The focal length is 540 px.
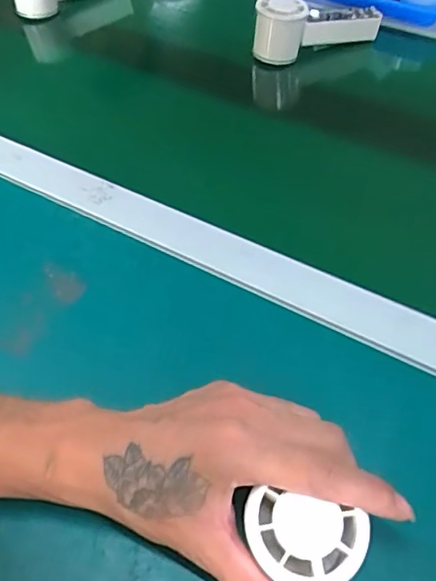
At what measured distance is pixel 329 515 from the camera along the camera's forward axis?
26.1 cm

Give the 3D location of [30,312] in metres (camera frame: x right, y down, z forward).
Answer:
(-0.138, 0.016, 0.405)

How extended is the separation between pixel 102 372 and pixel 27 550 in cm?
11.8

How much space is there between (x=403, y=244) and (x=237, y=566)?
55.5 cm

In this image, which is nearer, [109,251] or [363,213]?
[109,251]

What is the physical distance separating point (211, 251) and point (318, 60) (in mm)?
345

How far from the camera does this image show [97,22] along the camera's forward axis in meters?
0.76

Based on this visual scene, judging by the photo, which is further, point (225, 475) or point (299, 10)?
point (299, 10)

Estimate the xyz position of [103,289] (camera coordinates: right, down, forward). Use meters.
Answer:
(-0.088, -0.001, 0.423)

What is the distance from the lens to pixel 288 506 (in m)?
0.26

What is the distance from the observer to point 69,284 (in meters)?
0.42

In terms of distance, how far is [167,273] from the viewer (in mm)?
431

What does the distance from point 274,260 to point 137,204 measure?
0.437 ft

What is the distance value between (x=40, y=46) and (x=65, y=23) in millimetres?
55

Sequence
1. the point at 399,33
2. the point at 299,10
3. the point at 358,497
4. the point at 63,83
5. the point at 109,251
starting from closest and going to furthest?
the point at 358,497 < the point at 109,251 < the point at 299,10 < the point at 399,33 < the point at 63,83

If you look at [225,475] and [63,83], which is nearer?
[225,475]

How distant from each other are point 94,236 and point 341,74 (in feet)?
1.33

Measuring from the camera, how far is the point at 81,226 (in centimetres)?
45.8

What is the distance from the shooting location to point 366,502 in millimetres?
254

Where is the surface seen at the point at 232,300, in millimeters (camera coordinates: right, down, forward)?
(11, 7, 415)

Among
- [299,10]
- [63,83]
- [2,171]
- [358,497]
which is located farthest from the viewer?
[63,83]

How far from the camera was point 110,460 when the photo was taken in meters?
0.28

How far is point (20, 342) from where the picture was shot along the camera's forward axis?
1.279 ft
